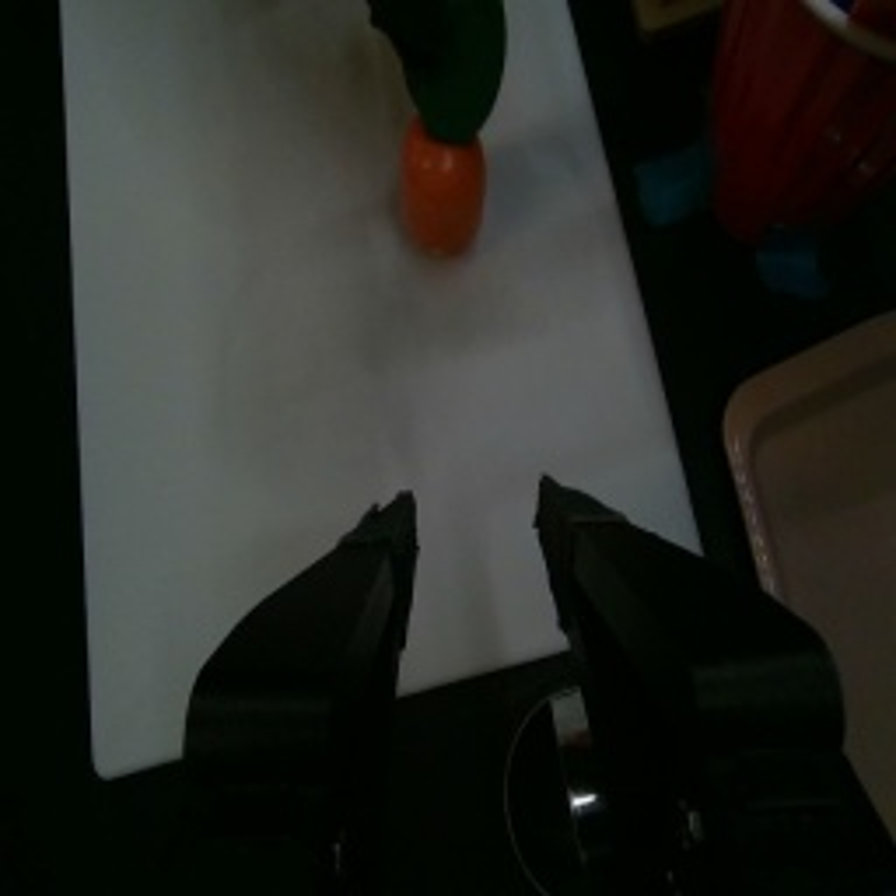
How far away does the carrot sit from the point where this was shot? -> About 23.2 centimetres
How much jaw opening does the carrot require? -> About 3.7 centimetres
